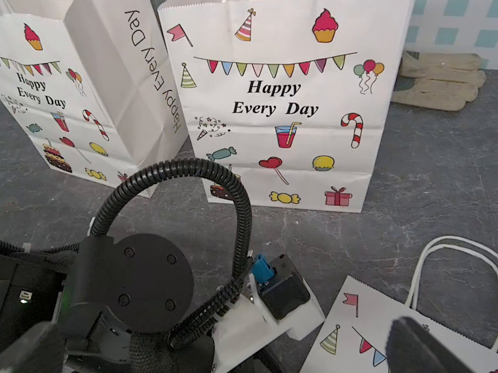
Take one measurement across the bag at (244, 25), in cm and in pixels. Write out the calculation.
Physical size: about 21.1 cm
Edge pixels: (160, 6), (399, 62)
Apparent size = sqrt((399 - 160)^2 + (62 - 6)^2) = 245 px
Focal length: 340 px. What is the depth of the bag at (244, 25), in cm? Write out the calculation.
Depth = focal length * physical size / apparent size = 340 * 21.1 / 245 = 29.3 cm
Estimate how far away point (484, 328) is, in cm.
34.1
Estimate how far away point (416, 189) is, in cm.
45.3
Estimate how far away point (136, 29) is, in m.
0.431
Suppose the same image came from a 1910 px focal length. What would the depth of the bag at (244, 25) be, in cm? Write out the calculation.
Depth = focal length * physical size / apparent size = 1910 * 21.1 / 245 = 164.5 cm
